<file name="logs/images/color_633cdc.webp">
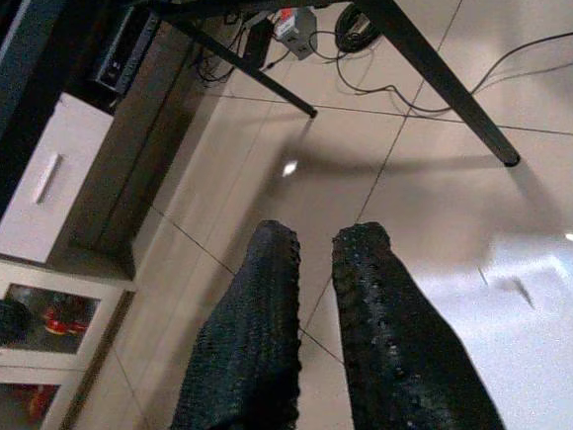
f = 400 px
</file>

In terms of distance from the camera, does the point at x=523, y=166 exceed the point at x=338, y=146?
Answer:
No
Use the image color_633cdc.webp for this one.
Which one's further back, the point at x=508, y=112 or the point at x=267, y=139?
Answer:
The point at x=267, y=139
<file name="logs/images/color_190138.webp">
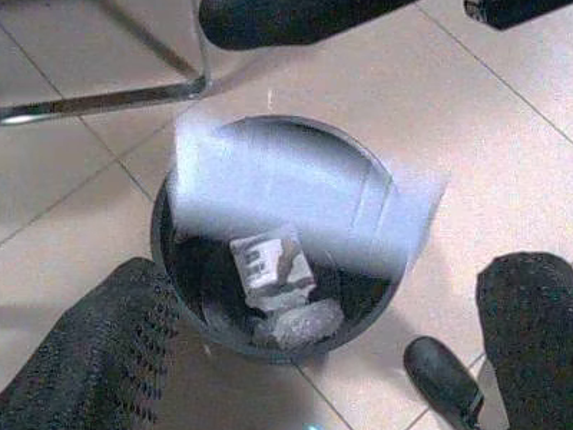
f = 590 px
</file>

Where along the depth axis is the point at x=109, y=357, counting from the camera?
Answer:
Approx. 7.1 cm
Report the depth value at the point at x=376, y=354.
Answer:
Approx. 74.1 cm
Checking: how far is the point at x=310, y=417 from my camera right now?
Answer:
Approx. 70.8 cm
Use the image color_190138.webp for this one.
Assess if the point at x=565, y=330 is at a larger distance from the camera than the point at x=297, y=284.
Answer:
No
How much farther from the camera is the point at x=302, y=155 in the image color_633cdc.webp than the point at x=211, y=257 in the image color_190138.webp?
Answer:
32.0 cm
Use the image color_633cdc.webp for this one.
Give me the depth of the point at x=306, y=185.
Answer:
Approx. 104.0 cm
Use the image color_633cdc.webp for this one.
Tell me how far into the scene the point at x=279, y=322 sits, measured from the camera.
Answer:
Approx. 6.6 cm
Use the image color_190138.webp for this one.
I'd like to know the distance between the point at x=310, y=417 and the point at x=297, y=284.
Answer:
Approx. 16.4 cm
